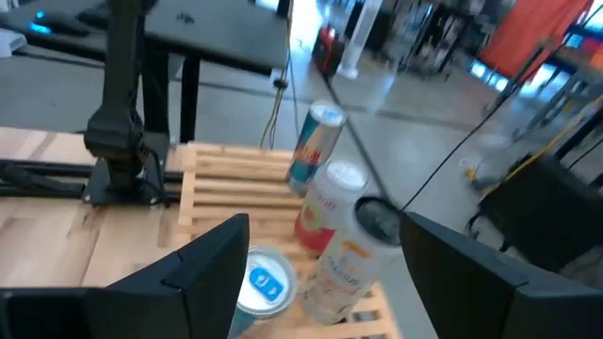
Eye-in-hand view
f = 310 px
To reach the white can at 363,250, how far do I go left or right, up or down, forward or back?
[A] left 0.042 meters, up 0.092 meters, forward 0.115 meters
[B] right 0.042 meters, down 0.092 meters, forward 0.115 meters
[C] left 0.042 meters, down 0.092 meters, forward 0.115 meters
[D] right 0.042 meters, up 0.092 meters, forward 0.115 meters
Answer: [B]
